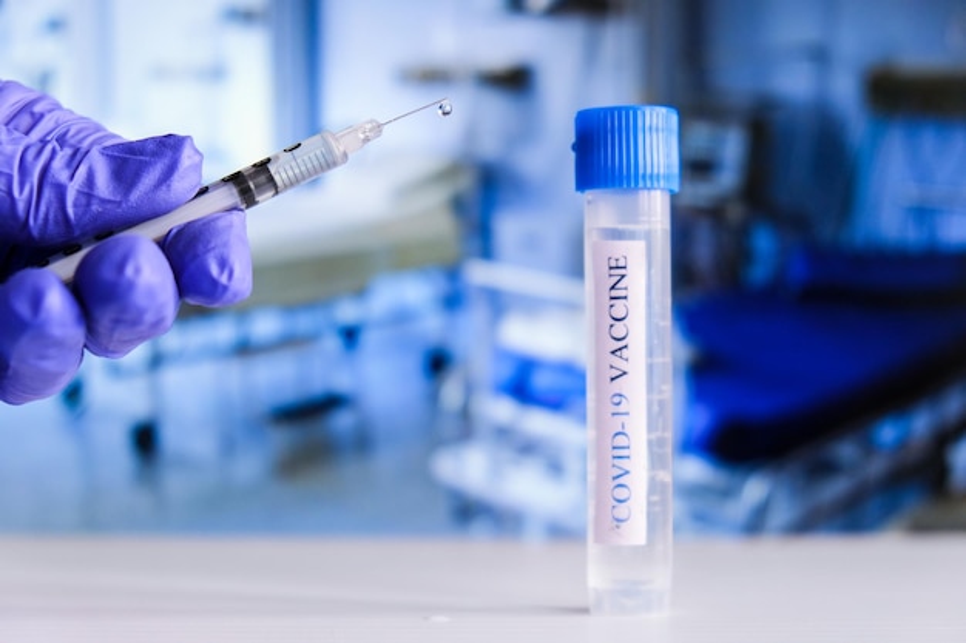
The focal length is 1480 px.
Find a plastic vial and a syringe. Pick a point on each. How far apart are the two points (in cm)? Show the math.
Plastic vial: at (630, 355), depth ≈ 25.3 cm
Syringe: at (250, 182), depth ≈ 25.1 cm
Difference in the image plane ≈ 7.1 cm
Depth difference = 25.3 - 25.1 = 0.2 cm
Total distance = sqrt(difference in the image plane^2 + depth difference^2) = sqrt(7.1^2 + 0.2^2) = 7.1 cm
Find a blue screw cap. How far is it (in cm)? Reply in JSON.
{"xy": [627, 148], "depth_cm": 24.9}
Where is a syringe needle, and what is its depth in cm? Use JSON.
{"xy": [435, 104], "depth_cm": 26.1}
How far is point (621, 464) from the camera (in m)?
0.253
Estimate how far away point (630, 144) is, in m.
0.249
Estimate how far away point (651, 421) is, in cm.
25.7
